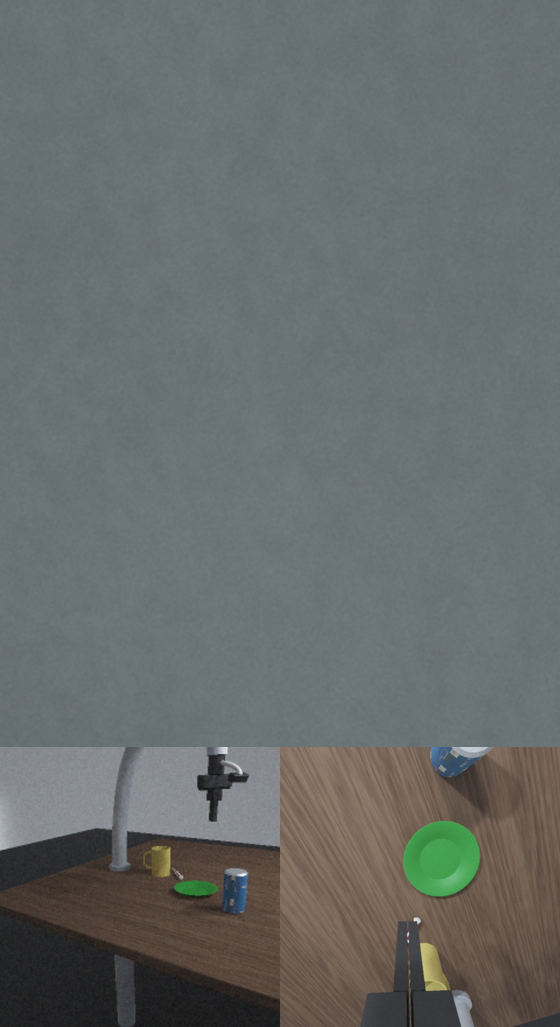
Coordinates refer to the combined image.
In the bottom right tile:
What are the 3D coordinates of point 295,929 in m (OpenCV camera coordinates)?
(-0.290, 0.098, 0.404)

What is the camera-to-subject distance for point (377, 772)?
12.02 inches

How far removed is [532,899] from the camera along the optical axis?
1.387 ft

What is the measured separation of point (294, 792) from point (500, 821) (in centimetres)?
37.9

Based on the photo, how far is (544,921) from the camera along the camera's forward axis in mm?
448

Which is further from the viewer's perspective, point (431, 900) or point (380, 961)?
point (380, 961)

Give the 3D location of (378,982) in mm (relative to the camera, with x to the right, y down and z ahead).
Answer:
(-112, 258, 483)

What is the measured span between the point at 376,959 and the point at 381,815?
344 millimetres

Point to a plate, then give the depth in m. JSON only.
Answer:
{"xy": [441, 858], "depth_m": 0.366}

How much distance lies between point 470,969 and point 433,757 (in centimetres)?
48.3

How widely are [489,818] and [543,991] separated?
0.522 metres

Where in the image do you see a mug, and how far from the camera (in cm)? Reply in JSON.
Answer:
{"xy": [433, 969], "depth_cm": 37.2}

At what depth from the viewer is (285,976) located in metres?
0.452

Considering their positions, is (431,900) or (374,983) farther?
(374,983)

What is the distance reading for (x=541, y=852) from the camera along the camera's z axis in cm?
38.3

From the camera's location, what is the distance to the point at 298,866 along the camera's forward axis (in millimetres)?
352

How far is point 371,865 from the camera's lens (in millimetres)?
363

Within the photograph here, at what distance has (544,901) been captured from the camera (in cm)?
42.8
